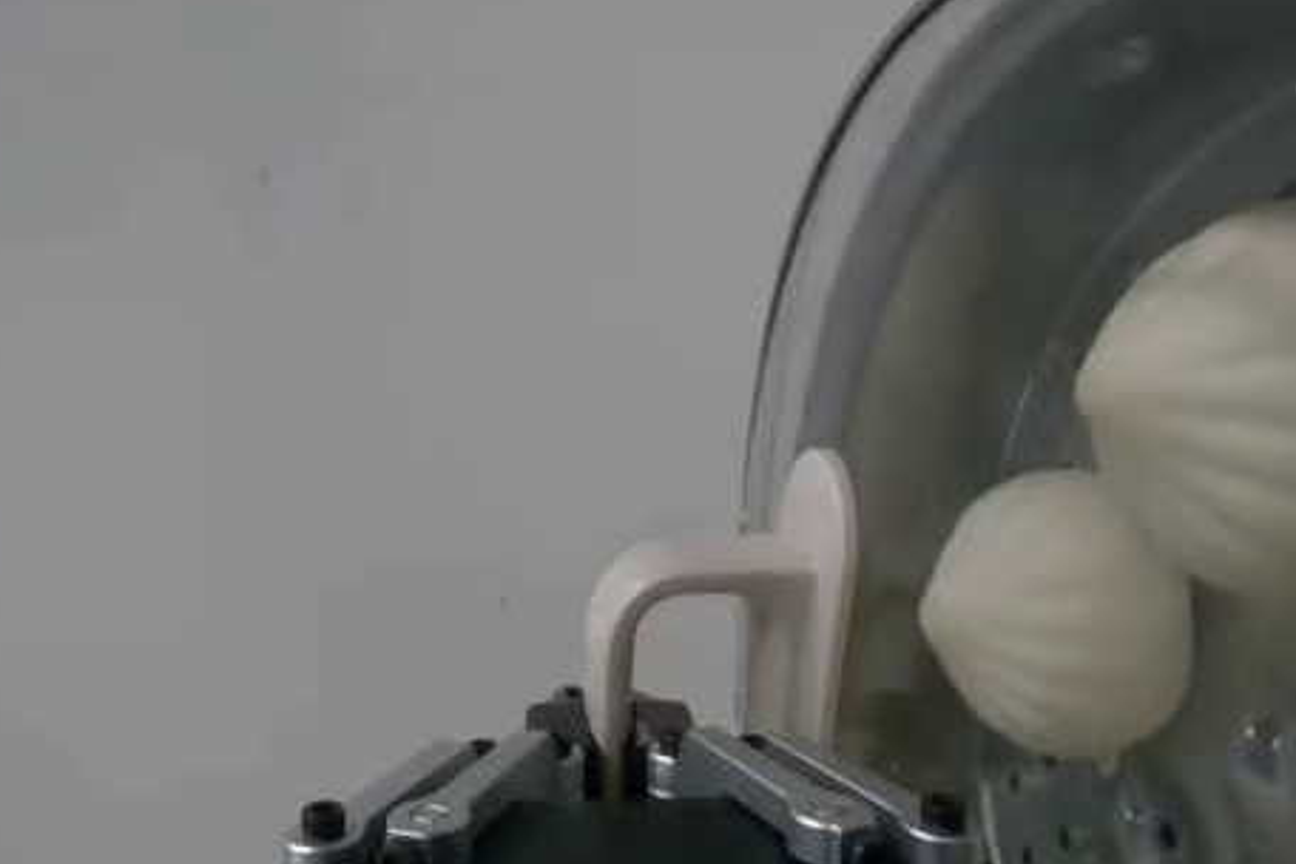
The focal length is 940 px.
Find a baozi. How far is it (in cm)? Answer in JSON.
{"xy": [1050, 612], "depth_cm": 23.9}
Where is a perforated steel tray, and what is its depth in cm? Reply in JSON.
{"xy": [1271, 788], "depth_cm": 22.1}
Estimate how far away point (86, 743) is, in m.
0.54
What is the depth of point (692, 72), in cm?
48.4
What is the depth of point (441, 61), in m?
0.48
